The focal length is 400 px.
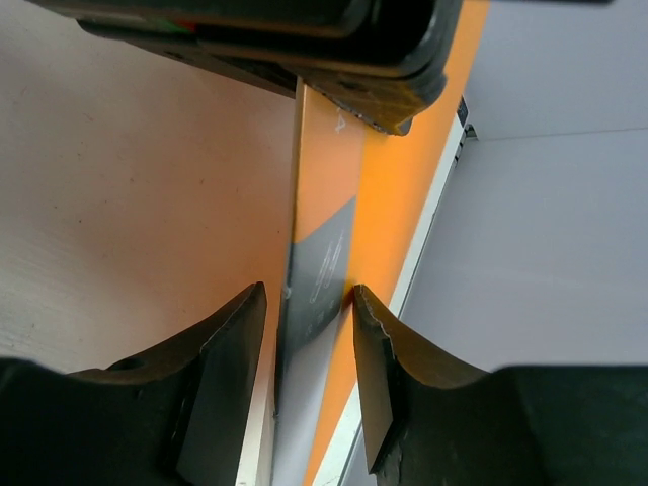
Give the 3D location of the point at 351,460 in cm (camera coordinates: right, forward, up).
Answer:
(3.3, 47.9, -25.7)

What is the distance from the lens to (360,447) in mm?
489

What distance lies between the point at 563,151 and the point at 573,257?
17.8cm

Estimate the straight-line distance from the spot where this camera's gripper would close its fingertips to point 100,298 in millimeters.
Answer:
148

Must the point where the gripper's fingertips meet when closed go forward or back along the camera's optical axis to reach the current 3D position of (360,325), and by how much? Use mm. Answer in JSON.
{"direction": "back", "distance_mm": 38}

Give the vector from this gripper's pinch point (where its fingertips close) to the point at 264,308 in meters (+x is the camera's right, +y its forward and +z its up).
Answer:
(-0.016, 0.000, -0.006)

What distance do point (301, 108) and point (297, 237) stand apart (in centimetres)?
2.9

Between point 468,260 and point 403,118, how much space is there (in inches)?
20.10

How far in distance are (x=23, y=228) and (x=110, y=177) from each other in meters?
0.051

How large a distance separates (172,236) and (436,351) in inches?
8.57

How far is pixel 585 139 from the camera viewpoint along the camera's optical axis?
567mm

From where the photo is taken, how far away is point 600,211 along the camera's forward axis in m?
0.505

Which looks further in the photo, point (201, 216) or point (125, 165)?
point (201, 216)

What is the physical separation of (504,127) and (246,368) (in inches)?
25.29

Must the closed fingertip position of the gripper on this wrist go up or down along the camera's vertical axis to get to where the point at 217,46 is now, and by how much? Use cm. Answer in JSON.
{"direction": "up", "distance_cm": 4.6}

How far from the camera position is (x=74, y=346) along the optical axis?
0.221m

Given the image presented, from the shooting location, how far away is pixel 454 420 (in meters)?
0.044

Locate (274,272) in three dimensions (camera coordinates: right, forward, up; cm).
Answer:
(-4.1, 33.3, -2.0)

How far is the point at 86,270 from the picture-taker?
0.730ft

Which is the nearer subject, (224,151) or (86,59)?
(86,59)

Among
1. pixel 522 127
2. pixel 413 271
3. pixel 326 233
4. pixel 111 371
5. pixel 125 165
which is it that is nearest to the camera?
pixel 111 371

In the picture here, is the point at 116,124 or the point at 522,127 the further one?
the point at 522,127

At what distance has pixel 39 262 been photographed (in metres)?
0.205

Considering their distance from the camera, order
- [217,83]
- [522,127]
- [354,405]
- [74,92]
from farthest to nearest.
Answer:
1. [522,127]
2. [354,405]
3. [217,83]
4. [74,92]

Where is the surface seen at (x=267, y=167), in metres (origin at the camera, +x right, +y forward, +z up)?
(-0.045, 0.316, 0.065)

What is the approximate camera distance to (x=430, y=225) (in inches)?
23.14

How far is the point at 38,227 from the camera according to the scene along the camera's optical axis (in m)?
0.203
